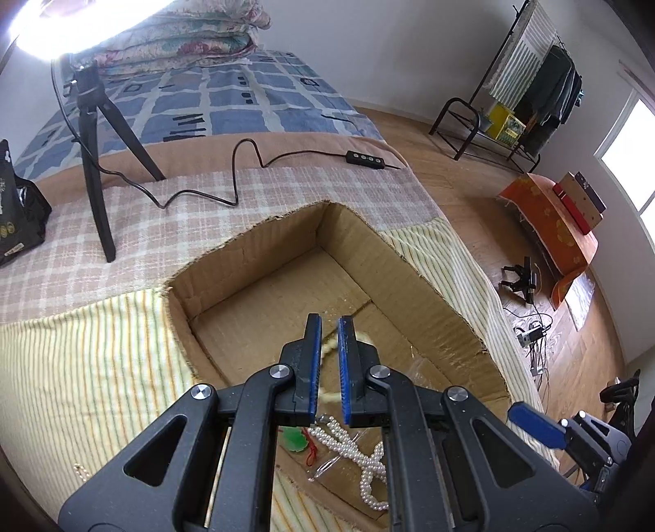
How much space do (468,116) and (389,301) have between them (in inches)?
78.10

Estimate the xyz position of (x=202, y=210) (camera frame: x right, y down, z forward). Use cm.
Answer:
(-14.4, -5.5, 25.8)

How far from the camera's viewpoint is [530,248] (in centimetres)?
116.1

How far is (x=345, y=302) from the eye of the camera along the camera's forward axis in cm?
23.5

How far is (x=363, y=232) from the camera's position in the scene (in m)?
0.22

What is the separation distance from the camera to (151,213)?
234 mm

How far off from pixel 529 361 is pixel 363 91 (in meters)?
1.75

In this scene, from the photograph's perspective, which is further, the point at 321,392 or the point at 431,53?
the point at 431,53

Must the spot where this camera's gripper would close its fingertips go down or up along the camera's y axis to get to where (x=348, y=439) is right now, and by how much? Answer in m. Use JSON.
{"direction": "down", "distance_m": 0.104}

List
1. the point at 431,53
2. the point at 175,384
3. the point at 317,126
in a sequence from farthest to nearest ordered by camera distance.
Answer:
1. the point at 431,53
2. the point at 317,126
3. the point at 175,384

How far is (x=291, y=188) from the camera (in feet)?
1.04

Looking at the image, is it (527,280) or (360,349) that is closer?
(360,349)

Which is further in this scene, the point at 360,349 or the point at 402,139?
the point at 402,139

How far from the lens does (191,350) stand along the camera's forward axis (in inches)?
5.28

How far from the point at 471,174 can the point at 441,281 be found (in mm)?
1524

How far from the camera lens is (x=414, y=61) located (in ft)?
4.10

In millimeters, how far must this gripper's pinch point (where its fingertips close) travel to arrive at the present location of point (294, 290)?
101

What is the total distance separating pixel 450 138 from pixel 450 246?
1837 mm

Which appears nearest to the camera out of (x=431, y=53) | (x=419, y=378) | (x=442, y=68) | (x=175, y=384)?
(x=175, y=384)

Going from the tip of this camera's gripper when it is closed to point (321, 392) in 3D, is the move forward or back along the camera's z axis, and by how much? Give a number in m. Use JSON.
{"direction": "forward", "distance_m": 0.052}

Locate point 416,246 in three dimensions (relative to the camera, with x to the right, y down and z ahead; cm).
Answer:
(11.5, -1.6, 31.4)

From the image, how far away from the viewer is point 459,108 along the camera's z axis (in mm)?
1484

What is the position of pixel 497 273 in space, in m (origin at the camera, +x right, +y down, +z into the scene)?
(0.715, 0.065, 0.896)

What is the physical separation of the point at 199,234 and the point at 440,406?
0.838ft

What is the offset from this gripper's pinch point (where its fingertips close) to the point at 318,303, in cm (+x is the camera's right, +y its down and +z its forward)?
(-0.9, 0.6, 9.6)

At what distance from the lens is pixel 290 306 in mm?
217

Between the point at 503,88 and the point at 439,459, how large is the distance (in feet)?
6.58
